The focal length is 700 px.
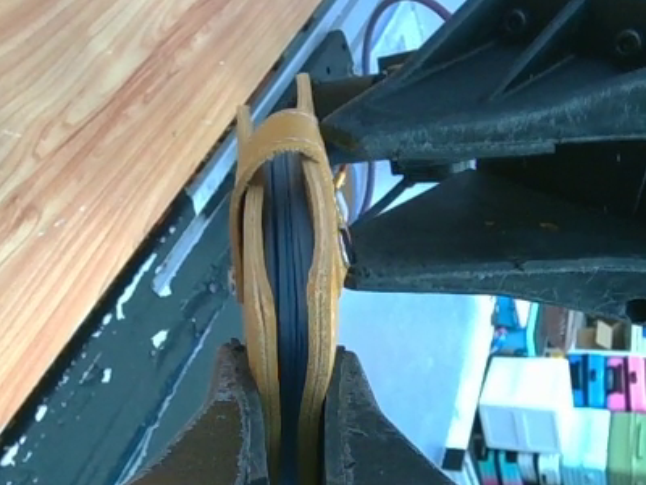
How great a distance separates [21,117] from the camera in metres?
0.308

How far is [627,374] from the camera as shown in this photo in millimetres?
4152

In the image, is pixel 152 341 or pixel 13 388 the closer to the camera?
pixel 13 388

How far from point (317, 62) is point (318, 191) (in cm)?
45.4

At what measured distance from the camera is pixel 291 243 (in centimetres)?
11.2

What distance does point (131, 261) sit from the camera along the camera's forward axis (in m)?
0.367

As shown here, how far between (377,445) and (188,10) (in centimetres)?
37.7

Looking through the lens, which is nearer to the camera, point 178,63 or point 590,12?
point 590,12

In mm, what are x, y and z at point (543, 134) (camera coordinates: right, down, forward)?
(46, -22, 148)

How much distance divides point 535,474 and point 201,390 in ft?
13.701

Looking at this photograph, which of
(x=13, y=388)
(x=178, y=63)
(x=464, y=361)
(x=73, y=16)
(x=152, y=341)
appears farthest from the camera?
(x=464, y=361)

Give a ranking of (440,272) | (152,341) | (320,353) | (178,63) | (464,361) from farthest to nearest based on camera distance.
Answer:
(464,361) → (178,63) → (152,341) → (440,272) → (320,353)

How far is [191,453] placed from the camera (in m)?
0.086

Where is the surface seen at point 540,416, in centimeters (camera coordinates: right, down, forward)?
(120.3, 96.6, 385.3)

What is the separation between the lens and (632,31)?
0.555ft

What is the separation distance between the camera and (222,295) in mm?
436

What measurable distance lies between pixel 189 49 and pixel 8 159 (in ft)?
0.501

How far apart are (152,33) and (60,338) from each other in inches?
6.95

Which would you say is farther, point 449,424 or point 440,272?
point 449,424

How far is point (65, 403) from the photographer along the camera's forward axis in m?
0.322

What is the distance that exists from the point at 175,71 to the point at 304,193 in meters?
0.308

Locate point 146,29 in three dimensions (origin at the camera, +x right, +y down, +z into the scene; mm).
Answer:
(-97, -116, 383)

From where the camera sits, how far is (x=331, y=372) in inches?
4.27
